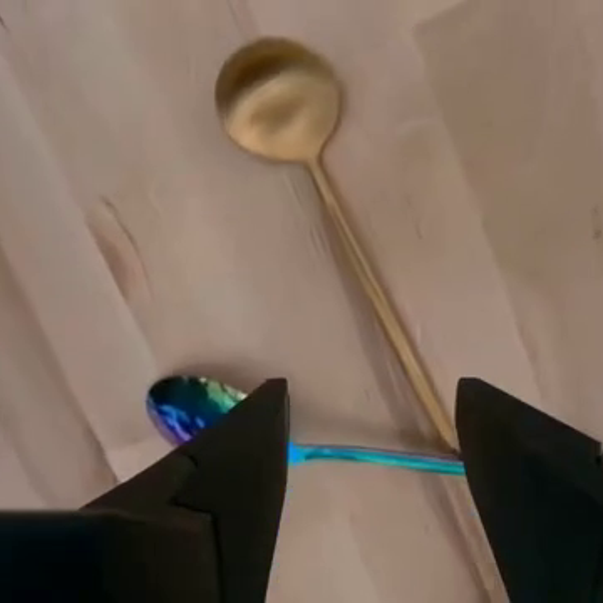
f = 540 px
**Which way is the rainbow spoon at (x=191, y=407) from the hand, and how far along each of the hand's axes? Roughly is fine. Write numbers in words.**
six centimetres to the left, six centimetres down, nine centimetres forward

**You're looking through the wrist camera. How would you move to aim straight at the gold spoon at (x=280, y=97)? Roughly is fine. Write numbers in words.**
three centimetres to the left, six centimetres up

**What's the remaining forward stroke to the gold spoon at (x=280, y=97)? Roughly is fine. Write numbers in words.**
eight centimetres

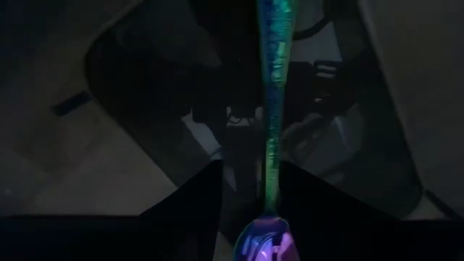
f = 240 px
**Which way is the blue-green iridescent spoon at (x=275, y=109) from the hand, and how far along each of the hand's axes? Roughly is fine. Write numbers in words.**
one centimetre to the right, three centimetres up, one centimetre forward

